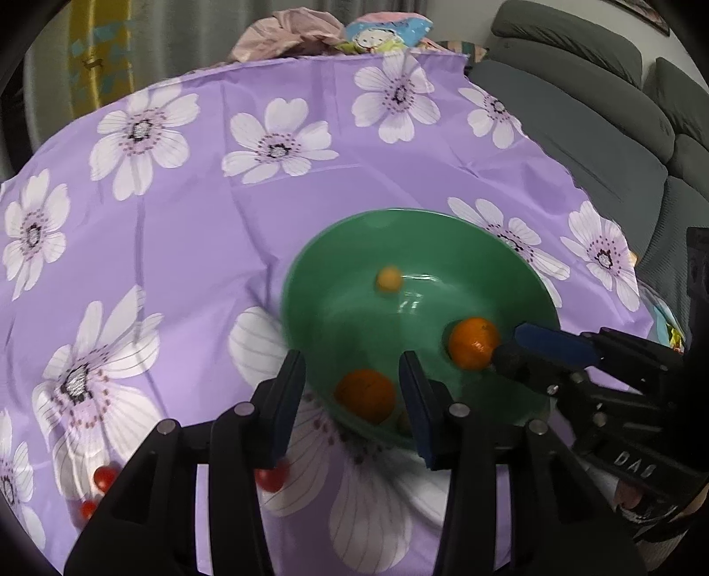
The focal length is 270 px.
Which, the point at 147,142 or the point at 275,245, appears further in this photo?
the point at 147,142

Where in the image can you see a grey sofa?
(597,132)

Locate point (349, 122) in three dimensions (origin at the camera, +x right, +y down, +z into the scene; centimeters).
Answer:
(-1.4, -38.6, 54.2)

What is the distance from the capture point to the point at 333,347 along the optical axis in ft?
0.72

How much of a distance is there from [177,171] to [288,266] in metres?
0.34

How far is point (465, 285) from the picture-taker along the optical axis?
0.856 feet

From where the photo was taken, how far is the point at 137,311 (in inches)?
8.95

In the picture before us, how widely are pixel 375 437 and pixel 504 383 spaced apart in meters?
0.13

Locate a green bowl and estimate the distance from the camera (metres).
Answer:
(399, 214), 0.241 metres

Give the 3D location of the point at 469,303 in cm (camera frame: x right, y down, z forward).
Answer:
(11.5, 1.4, 25.7)

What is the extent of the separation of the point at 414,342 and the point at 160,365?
22.9 centimetres

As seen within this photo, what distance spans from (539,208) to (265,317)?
0.58 metres

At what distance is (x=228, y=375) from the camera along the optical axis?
19.4 cm

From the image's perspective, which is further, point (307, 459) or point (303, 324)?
point (303, 324)

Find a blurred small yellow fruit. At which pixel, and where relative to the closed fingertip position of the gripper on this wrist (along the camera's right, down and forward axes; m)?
(389, 278), offset (0.032, -0.045, 0.124)

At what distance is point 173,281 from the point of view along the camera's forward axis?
261 mm

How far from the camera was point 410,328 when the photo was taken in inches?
9.59

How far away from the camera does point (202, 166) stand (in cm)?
41.5

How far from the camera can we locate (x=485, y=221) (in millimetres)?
404

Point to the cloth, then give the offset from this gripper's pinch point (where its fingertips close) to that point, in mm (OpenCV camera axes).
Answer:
(199, 221), offset (-221, -132, 202)

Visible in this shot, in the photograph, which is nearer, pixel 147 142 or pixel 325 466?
pixel 325 466
